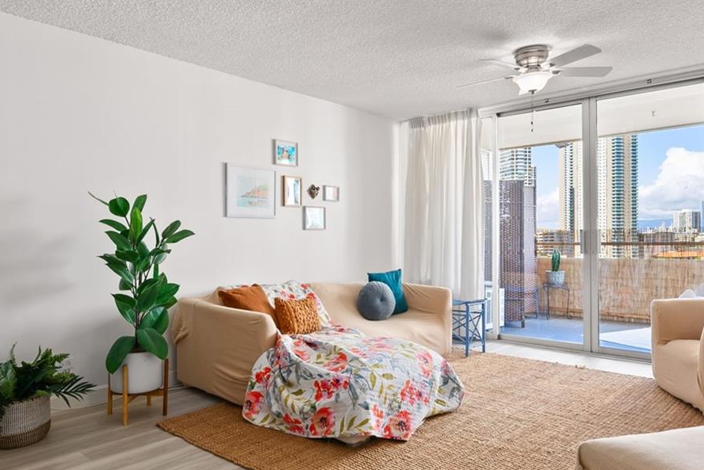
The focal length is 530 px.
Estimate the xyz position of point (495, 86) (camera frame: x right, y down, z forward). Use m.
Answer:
(1.33, -1.39, 5.03)

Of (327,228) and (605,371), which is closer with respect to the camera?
(605,371)

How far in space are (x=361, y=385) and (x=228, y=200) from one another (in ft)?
7.15

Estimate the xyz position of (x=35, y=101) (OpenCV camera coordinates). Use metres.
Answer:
(-2.07, -0.87, 3.30)

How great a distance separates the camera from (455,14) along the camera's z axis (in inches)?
133

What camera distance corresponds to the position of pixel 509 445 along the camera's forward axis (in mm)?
2920

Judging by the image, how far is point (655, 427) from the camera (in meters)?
3.20

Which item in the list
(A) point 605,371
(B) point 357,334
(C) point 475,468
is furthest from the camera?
(A) point 605,371

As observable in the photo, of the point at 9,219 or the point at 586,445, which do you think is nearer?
the point at 586,445

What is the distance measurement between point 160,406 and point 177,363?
19.0 inches

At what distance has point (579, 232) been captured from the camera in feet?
17.6

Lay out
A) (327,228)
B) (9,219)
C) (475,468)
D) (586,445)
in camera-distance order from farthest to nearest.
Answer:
(327,228), (9,219), (475,468), (586,445)

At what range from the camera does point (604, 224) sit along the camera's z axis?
5225 mm

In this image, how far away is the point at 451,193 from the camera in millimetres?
6049

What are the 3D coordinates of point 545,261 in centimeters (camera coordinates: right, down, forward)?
(201, 28, 563)

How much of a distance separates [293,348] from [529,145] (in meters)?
3.75

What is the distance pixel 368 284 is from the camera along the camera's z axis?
4837 millimetres

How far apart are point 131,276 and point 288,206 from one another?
6.38 ft

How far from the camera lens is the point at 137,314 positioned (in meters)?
3.27

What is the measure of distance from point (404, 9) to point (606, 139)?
294 cm

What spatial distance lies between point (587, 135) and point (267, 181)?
314cm

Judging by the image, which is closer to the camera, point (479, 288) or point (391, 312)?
point (391, 312)

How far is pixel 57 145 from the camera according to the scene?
339 centimetres
